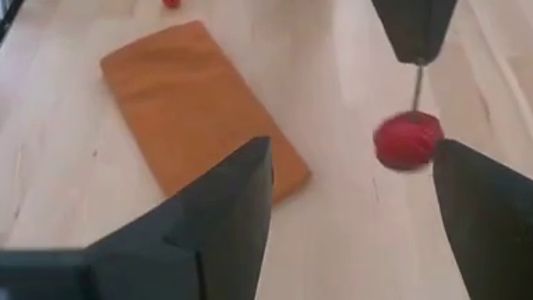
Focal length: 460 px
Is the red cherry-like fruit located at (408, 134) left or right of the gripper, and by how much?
1.8cm right.

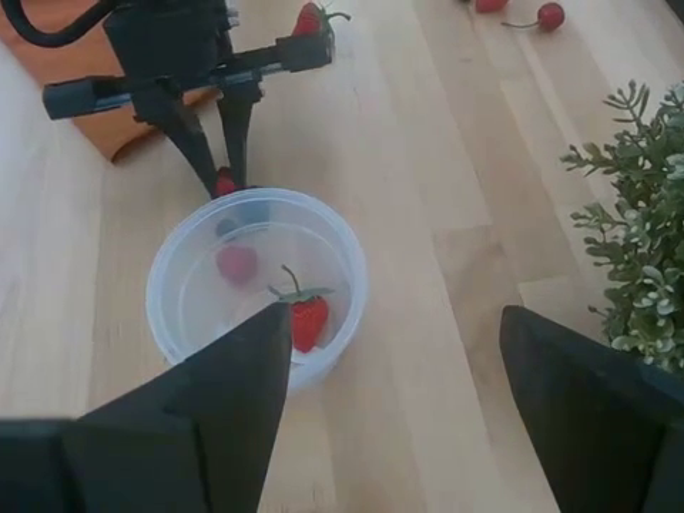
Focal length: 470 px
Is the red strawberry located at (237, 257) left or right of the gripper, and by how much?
8.3cm left.

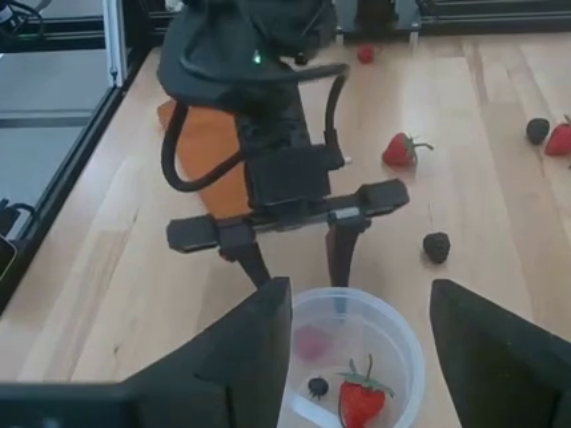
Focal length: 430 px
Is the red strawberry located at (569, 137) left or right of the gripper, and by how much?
24.8cm right.

